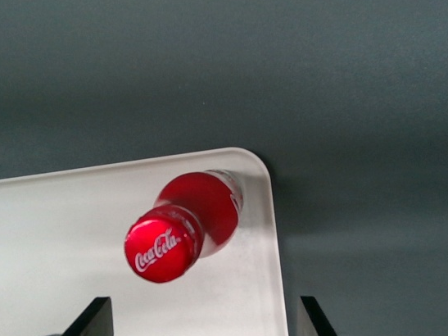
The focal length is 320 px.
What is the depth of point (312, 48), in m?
0.28
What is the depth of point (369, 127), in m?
0.29
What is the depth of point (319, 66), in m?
0.28
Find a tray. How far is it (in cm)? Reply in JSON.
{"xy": [40, 239], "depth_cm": 32.0}
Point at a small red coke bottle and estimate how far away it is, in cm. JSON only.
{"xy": [191, 222], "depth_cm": 15.9}
